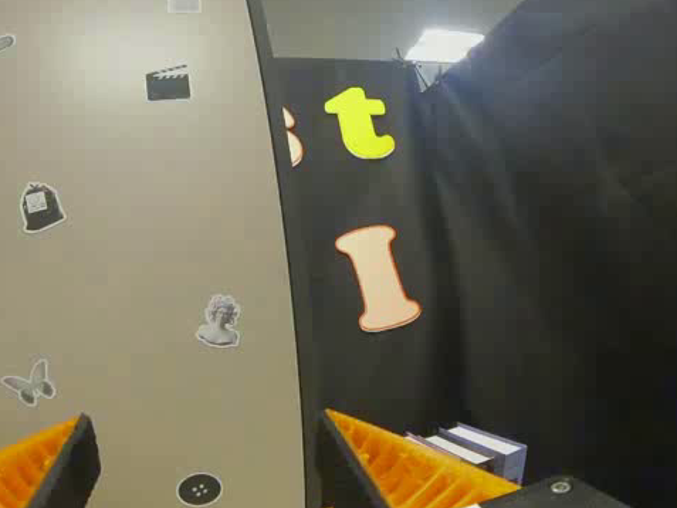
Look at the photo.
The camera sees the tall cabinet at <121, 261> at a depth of 14.3 in.
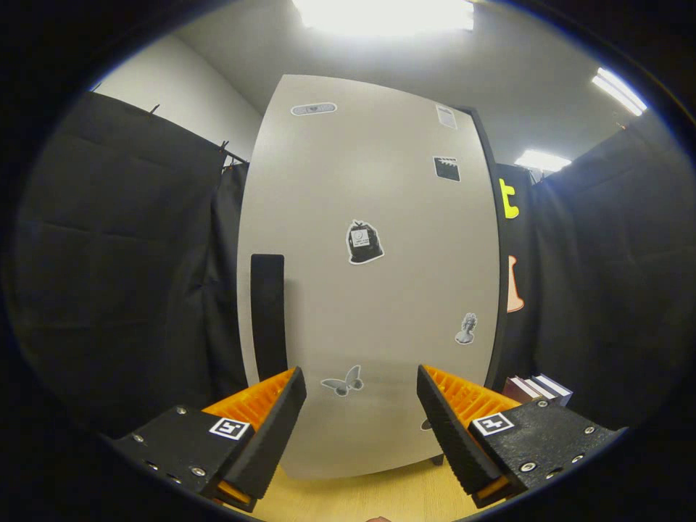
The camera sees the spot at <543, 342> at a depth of 29.9 in.
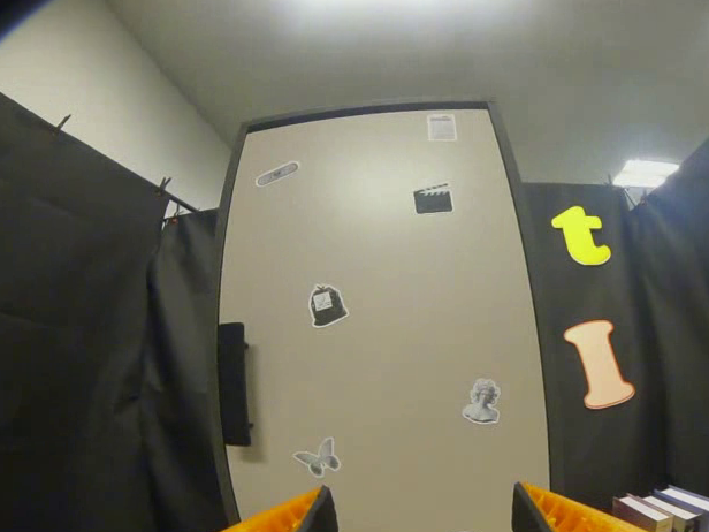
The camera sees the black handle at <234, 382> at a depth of 14.5 in.
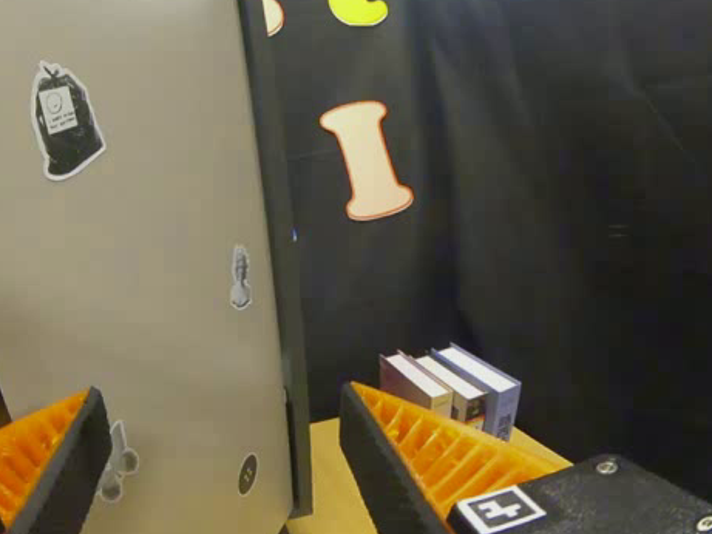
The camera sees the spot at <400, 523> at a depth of 4.1 in.
